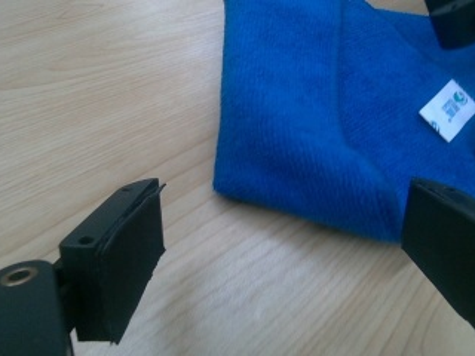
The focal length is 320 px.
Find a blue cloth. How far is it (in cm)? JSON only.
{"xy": [334, 74], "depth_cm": 16.8}
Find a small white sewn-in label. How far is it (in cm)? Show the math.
Position in the image: (451, 107)
Endpoints: (435, 96), (463, 124)
Size in pixels = sqrt((463 - 435)^2 + (124 - 96)^2) = 40 px
Actual size: about 2.1 cm
Distance = focal length * actual size / size in pixels = 320 * 2.1 / 40 = 16.8 cm
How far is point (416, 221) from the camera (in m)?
0.092
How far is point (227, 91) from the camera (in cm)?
15.2
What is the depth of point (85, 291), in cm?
6.4
